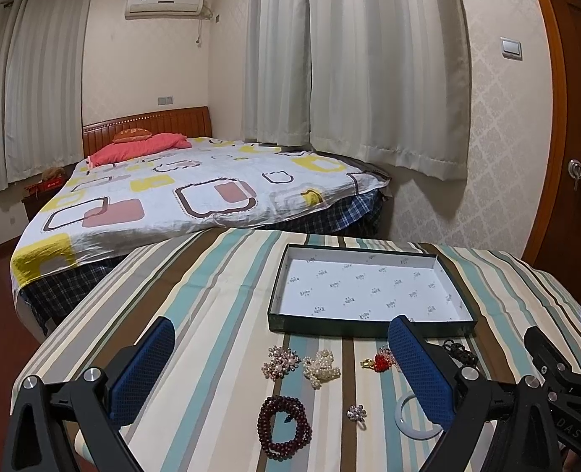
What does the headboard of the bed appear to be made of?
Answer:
Reddish-brown wood
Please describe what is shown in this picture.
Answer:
A two-fingered gripper is positioned over a surface on which a shallow tray and several small ornaments are laid out, with a bed and curtains in the room behind.
how much behind the spot at 110,293 is the bed at pixel 198,186
Measure in inches.
Answer:
About 18.2 inches
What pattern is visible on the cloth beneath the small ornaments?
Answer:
The cloth has stripes in white, blue-green, brown and beige.
Estimate the depth separation of the striped cloth at pixel 215,295 relative to the shallow dark green box at pixel 366,327. Measure in inches.
Answer:
About 3.5 inches
